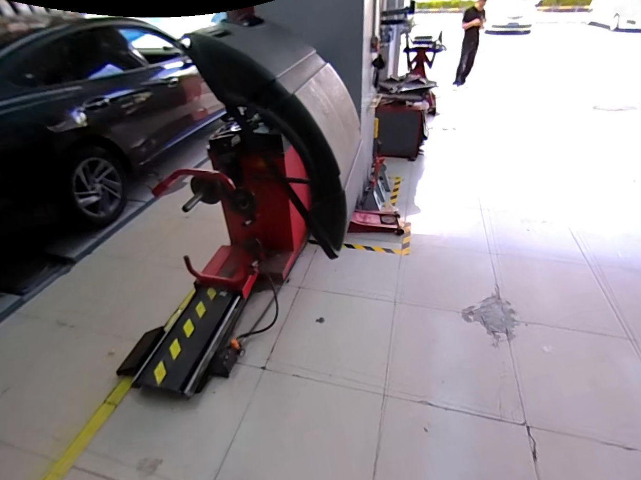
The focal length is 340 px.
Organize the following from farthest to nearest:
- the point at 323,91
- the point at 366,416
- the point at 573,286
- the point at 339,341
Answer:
the point at 573,286 > the point at 339,341 > the point at 366,416 > the point at 323,91

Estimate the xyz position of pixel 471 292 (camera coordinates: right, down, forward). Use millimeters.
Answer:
(943, 326, 2143)

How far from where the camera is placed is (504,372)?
169.3 cm

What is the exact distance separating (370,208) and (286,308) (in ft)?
4.182

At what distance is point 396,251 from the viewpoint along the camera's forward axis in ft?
8.101

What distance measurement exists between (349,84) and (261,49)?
3.806 ft

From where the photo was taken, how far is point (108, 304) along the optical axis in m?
2.244

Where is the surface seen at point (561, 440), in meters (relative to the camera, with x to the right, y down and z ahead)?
(0.987, 0.821, 1.402)

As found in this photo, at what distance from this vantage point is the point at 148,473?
54.52 inches

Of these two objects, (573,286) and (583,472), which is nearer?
(583,472)

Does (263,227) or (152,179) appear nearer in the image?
(152,179)

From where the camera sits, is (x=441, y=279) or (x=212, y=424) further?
(x=441, y=279)

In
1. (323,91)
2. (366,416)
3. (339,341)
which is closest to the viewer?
(323,91)

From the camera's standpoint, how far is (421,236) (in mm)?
2509

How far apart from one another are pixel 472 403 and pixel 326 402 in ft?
2.214

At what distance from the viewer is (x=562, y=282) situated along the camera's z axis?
7.497 feet

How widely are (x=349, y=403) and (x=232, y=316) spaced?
0.792 m

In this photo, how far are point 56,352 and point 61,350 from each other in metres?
0.026

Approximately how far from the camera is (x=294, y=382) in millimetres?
1744

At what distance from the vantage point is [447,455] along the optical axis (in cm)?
141.8

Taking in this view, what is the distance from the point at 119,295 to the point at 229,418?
1.267 m

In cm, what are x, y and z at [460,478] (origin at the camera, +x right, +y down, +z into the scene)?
(55.6, 94.9, 136.0)

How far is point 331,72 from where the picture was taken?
57.55 inches
